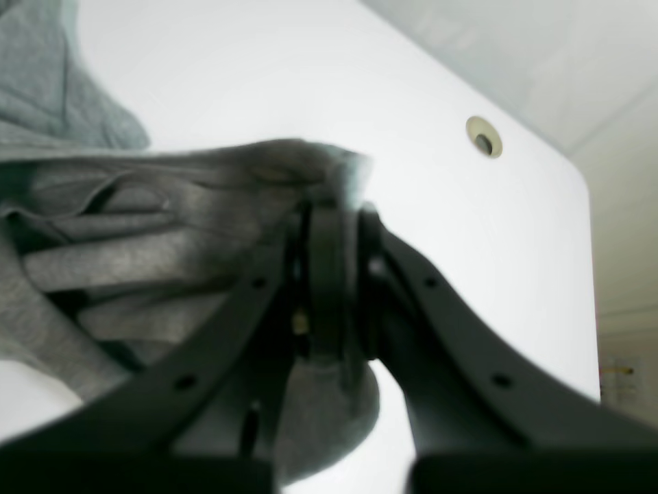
[INFO] farther object (the spot at pixel (613, 180) | the spot at pixel (587, 304)): spot at pixel (613, 180)
[INFO] the spot at pixel (641, 143) → the spot at pixel (254, 326) length (mm): 785
[INFO] shallower of the spot at pixel (254, 326) and the spot at pixel (605, 66): spot at pixel (254, 326)
[INFO] the spot at pixel (388, 448) z distance from camera (mm): 300
[INFO] distance from camera to the spot at pixel (422, 375) (mm): 76
